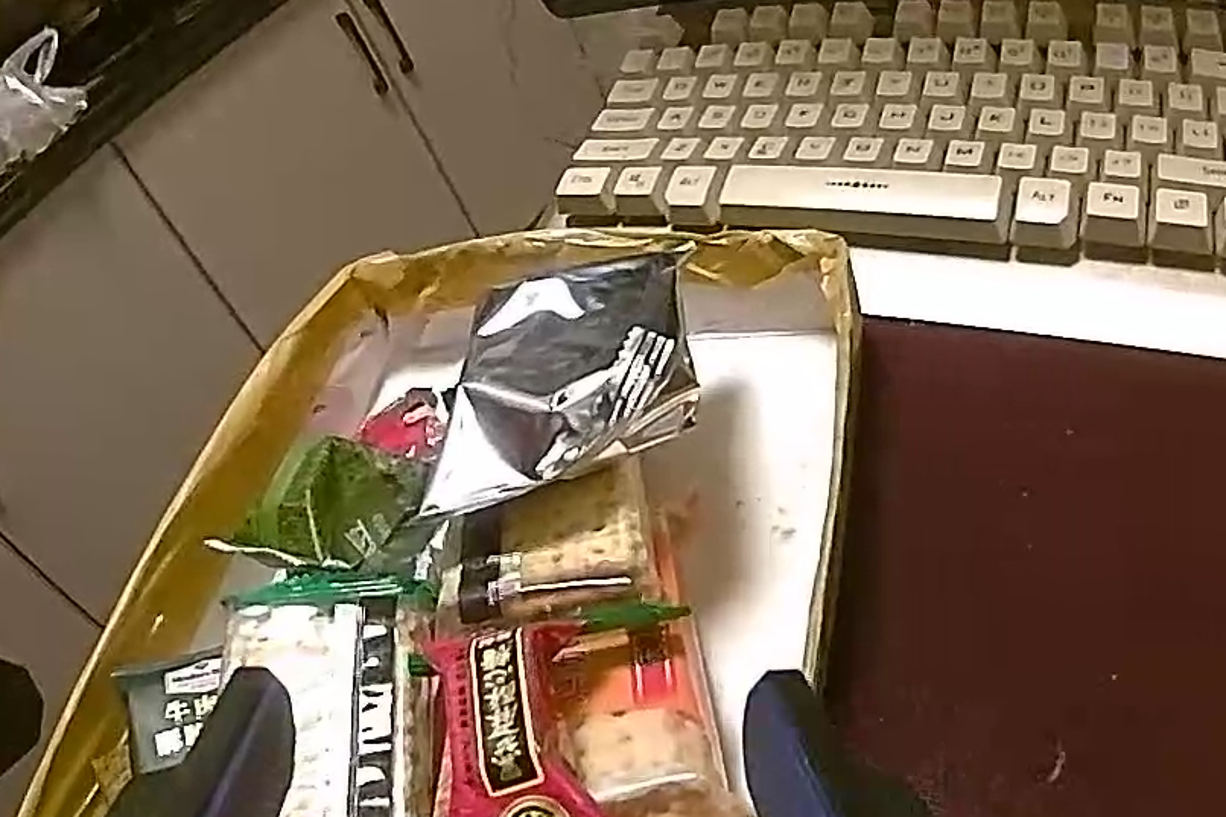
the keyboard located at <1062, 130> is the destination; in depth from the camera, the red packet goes farther
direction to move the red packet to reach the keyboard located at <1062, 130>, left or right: right
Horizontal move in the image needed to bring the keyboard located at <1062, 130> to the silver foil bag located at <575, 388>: left.
